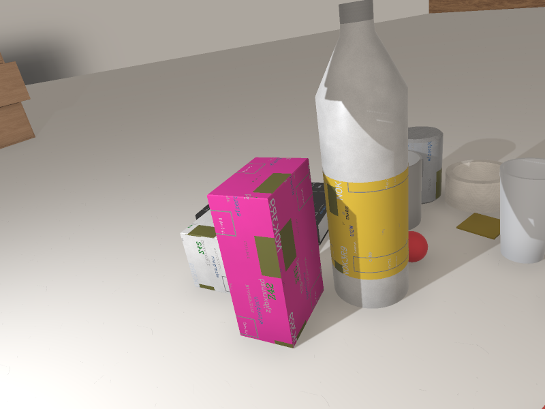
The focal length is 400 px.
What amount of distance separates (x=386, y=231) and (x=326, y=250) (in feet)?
0.560

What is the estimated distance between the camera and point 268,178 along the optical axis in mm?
382

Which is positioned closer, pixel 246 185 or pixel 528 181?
pixel 246 185

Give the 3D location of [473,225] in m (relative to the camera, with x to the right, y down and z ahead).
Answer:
(0.284, 0.029, 0.569)

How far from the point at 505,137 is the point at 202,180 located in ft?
2.171

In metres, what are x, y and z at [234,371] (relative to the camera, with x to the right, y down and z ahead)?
(-0.038, 0.167, 0.401)

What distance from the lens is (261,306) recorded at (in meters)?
0.407

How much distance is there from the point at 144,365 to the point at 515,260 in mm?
446

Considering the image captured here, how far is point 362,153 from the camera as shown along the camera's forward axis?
0.373m

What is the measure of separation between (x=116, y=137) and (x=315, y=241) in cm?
116.2

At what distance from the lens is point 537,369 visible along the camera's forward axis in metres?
0.353

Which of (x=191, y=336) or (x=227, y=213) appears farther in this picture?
(x=191, y=336)

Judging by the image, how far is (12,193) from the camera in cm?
101.5

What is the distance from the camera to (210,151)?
108.7cm

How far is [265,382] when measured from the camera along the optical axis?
0.383m

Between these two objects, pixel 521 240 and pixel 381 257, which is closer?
pixel 381 257

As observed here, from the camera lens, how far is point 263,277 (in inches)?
15.23
